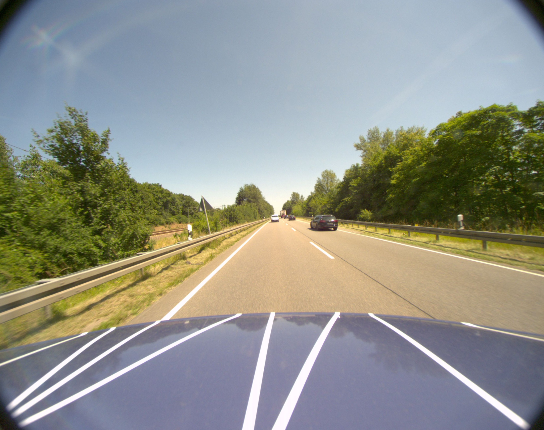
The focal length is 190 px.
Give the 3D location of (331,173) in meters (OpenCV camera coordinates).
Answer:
(23.77, -17.86, 78.10)

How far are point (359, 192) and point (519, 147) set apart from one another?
59.3 ft

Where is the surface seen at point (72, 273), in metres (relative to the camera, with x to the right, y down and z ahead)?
(-6.36, 1.77, 6.06)

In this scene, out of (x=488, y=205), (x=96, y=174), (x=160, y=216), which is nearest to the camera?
(x=96, y=174)

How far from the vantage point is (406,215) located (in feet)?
69.5

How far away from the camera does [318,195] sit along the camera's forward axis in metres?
77.6

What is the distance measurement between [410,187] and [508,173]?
7.01 metres

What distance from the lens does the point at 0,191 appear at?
5159 millimetres

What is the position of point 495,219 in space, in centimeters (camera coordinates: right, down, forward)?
(1553, 17, 1332)

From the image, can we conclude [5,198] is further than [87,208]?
No

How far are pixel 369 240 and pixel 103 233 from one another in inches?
503

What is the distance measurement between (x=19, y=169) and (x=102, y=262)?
47.1 meters

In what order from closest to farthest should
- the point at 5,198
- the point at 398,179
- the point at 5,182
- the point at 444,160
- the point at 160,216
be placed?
the point at 5,198 < the point at 5,182 < the point at 444,160 < the point at 398,179 < the point at 160,216

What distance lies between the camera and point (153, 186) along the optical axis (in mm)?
65129

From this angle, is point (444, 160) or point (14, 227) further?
point (444, 160)

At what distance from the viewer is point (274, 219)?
44.0 metres

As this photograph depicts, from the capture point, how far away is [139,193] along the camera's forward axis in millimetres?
52723

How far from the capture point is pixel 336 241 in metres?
11.0

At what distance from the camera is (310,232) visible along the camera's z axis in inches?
688

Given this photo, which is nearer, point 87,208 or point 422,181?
point 87,208

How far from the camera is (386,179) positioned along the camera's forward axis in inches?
1048

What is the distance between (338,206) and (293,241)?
96.2 ft

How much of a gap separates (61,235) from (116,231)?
1.37 m
